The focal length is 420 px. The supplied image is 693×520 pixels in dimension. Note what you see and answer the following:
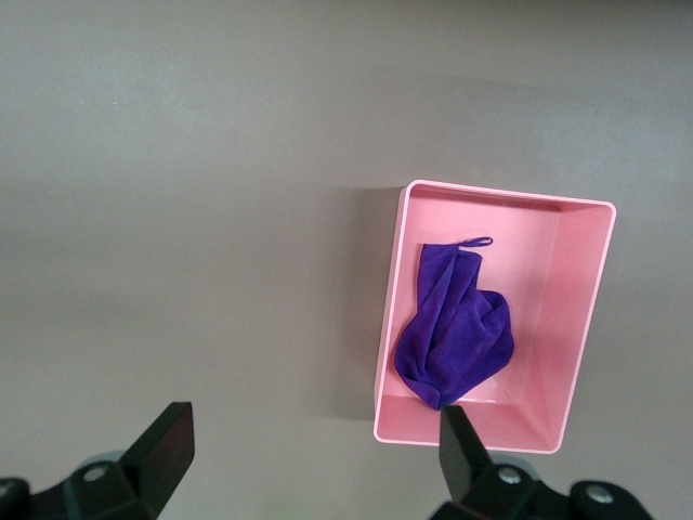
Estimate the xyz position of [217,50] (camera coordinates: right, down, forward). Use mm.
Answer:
(-161, -258, 508)

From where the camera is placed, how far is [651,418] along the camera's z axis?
2.062 feet

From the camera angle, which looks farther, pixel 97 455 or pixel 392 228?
pixel 97 455

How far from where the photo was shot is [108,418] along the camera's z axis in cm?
60.3

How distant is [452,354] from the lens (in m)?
0.576

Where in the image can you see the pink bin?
[395,324]

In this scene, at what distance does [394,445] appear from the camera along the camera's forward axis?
626 mm

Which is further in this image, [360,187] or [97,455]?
[97,455]

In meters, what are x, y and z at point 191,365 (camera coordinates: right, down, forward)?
(-0.223, 0.147, 0.589)

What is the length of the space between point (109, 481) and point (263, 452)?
1.871 feet

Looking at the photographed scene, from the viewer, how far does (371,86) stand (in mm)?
522

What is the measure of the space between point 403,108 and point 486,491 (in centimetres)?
49.8

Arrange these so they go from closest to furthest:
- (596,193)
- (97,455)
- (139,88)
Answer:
(139,88) < (596,193) < (97,455)

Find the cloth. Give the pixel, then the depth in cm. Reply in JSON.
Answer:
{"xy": [456, 338], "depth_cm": 57.3}

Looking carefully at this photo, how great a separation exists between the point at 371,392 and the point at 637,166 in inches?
18.74

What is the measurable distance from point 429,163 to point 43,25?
1.626 ft

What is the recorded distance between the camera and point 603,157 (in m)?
0.549

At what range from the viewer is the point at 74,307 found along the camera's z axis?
0.567m

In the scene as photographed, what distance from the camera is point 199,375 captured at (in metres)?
0.592
